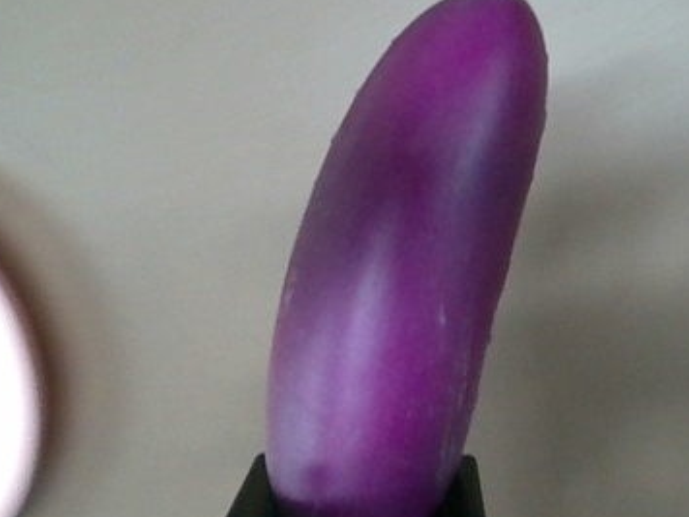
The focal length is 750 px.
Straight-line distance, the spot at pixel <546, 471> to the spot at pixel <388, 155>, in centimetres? approximately 22.7 cm
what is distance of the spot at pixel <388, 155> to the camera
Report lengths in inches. approximately 4.6 in
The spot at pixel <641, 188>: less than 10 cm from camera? no
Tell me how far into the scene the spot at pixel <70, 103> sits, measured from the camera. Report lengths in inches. approximately 13.0 in
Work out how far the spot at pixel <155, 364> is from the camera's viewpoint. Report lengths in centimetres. approximately 34.7 cm
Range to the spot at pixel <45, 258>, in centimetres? approximately 35.1 cm
